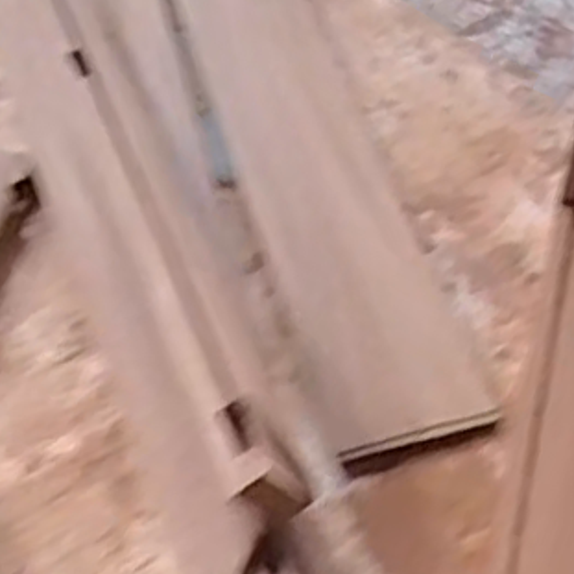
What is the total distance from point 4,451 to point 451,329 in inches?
10.93

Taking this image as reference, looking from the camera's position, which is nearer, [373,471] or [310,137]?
[373,471]

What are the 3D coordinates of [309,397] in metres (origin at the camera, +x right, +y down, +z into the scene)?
(0.013, 0.066, 0.623)

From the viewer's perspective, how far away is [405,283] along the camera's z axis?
0.671m

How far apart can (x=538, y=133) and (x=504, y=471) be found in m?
0.280

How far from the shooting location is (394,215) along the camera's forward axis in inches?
27.89

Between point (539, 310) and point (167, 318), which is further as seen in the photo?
point (539, 310)

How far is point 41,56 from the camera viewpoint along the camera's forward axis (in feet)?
2.520

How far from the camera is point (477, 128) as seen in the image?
2.517 feet

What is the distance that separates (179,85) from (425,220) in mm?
203

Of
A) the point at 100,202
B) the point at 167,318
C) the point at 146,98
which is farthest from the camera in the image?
the point at 146,98

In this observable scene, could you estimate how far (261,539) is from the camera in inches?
19.90

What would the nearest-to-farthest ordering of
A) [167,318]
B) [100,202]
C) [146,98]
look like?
1. [167,318]
2. [100,202]
3. [146,98]

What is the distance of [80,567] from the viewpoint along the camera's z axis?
0.568 meters

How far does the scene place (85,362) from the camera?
0.649 meters

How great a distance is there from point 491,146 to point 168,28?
256mm

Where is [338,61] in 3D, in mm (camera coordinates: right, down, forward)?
(39, -171, 805)

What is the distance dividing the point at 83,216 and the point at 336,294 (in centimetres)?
16.4

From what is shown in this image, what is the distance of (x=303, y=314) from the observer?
65.7 cm

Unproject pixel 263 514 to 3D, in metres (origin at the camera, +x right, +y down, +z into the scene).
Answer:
(-0.012, 0.109, 0.505)

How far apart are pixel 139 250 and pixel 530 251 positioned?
0.856 ft

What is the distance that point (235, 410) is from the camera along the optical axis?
0.524 m

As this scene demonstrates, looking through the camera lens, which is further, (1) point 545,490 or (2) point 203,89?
(2) point 203,89
